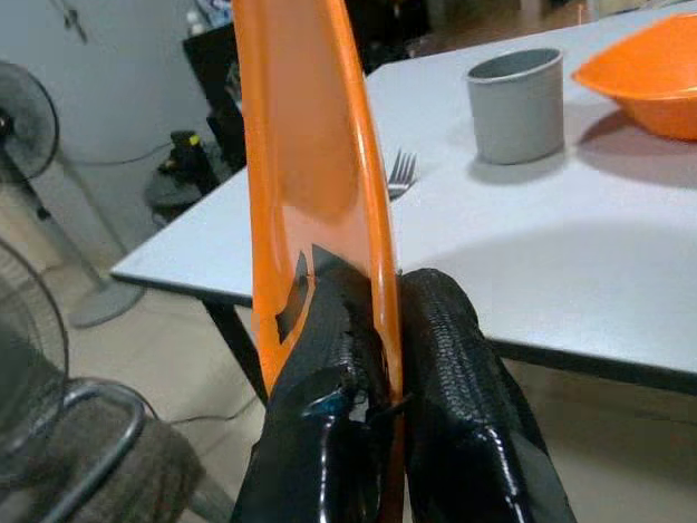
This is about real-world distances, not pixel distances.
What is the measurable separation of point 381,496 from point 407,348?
0.022 meters

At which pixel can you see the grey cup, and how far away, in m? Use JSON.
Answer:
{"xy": [516, 104], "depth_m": 0.389}

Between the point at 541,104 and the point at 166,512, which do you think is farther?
the point at 166,512

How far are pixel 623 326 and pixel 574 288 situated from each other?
39 millimetres

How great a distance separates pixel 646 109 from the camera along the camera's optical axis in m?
0.358

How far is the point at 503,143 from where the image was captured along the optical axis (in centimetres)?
41.2

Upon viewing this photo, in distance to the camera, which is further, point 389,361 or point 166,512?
point 166,512

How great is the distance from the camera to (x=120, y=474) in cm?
62.7

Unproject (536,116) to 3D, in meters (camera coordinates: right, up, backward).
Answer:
(0.166, 0.128, -0.395)

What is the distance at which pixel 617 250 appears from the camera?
0.296m

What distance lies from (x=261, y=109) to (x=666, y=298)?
0.791 ft

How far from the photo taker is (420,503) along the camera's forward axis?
0.214ft

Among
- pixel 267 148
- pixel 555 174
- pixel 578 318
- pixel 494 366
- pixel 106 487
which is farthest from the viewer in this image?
pixel 106 487

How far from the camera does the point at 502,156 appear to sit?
1.373ft

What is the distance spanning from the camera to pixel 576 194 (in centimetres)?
35.7

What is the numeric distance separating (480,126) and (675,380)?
0.275 m

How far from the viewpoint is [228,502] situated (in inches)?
29.39

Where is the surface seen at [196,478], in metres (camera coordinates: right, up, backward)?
(-0.237, -0.339, -0.705)
